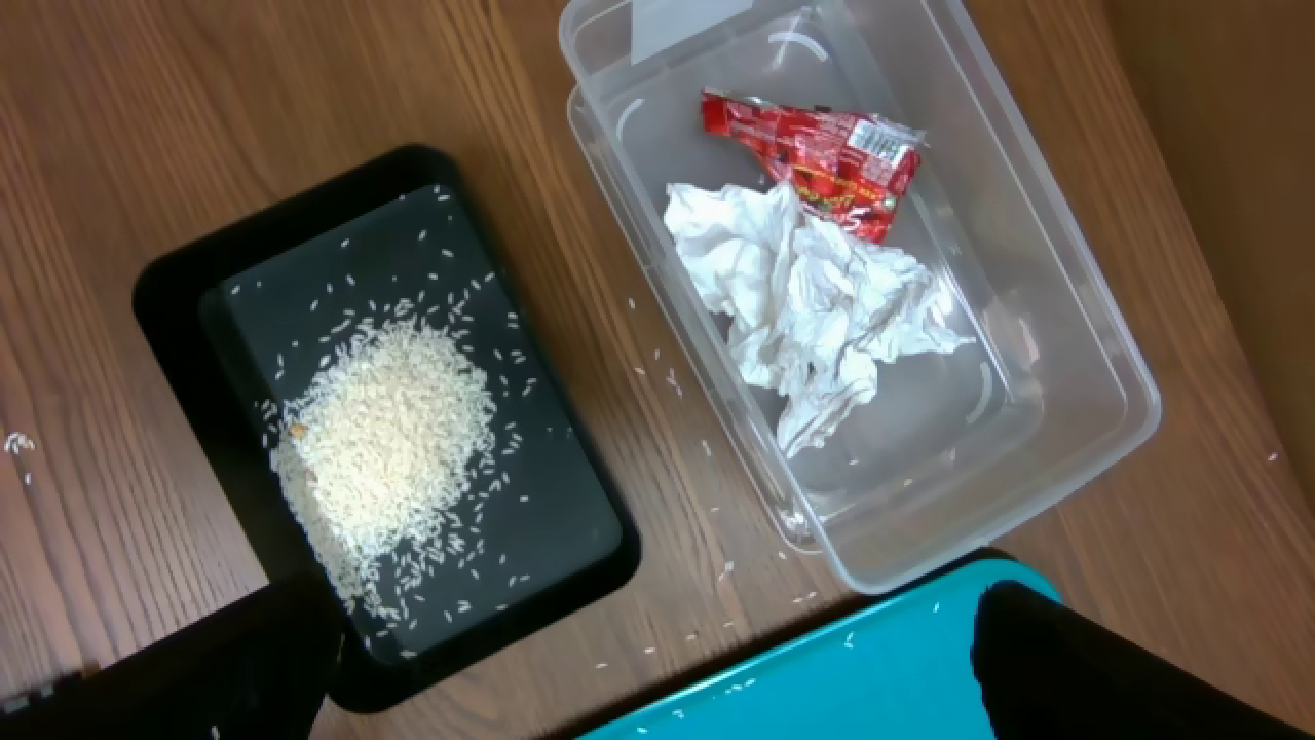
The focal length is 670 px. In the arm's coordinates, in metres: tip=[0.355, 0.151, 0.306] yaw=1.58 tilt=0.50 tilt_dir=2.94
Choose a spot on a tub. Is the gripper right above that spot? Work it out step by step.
Tub: pixel (1069, 391)
Where the gripper would land: (598, 446)
Gap right in the image ≈ 0.269 m
Gap up in the image ≈ 0.035 m
Image right, in the arm's axes = (cos(yaw), sin(yaw)) = (cos(1.58), sin(1.58)) = (-0.009, 1.000)
Image up, in the arm's axes = (-sin(yaw), cos(yaw)) = (-1.000, -0.009)
Move = gap right × image right + gap up × image up = 0.269 × (-0.009, 1.000) + 0.035 × (-1.000, -0.009) = (-0.037, 0.269) m
New position = tip + move = (0.355, 0.151) + (-0.037, 0.269) = (0.318, 0.420) m
Distance to move = √((-0.037)² + 0.269²) = 0.272 m
Lined up (within 0.02 m)? 0.272 ≥ 0.02, so no
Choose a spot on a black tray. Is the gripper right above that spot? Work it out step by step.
Black tray: pixel (188, 290)
Where the gripper would land: (598, 446)
Gap right in the image ≈ -0.233 m
Gap up in the image ≈ 0.088 m
Image right, in the arm's axes = (cos(yaw), sin(yaw)) = (cos(1.58), sin(1.58)) = (-0.009, 1.000)
Image up, in the arm's axes = (-sin(yaw), cos(yaw)) = (-1.000, -0.009)
Move = gap right × image right + gap up × image up = -0.233 × (-0.009, 1.000) + 0.088 × (-1.000, -0.009) = (-0.086, -0.234) m
New position = tip + move = (0.355, 0.151) + (-0.086, -0.234) = (0.269, -0.083) m
Distance to move = √((-0.086)² + (-0.234)²) = 0.249 m
Lined up (within 0.02 m)? 0.249 ≥ 0.02, so no
